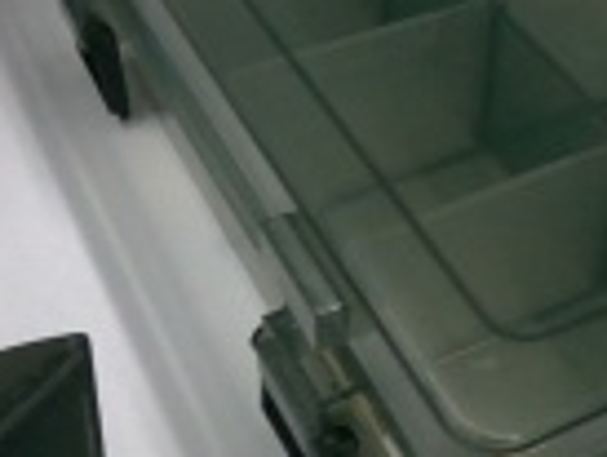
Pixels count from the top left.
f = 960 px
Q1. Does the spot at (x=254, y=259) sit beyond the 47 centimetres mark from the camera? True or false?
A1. false

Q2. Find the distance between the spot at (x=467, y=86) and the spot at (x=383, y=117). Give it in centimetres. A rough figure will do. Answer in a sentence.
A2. Measured in 3D, the distance from the spot at (x=467, y=86) to the spot at (x=383, y=117) is 2 centimetres.

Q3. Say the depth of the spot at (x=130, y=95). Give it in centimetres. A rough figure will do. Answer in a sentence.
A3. The depth of the spot at (x=130, y=95) is 25 centimetres.

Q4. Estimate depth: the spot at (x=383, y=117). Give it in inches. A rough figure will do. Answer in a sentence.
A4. The spot at (x=383, y=117) lies at roughly 8 inches from the camera.

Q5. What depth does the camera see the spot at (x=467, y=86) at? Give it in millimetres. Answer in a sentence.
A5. The depth of the spot at (x=467, y=86) is 209 millimetres.

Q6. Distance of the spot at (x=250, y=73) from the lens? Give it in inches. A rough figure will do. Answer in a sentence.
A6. The spot at (x=250, y=73) sits 6 inches from the camera.

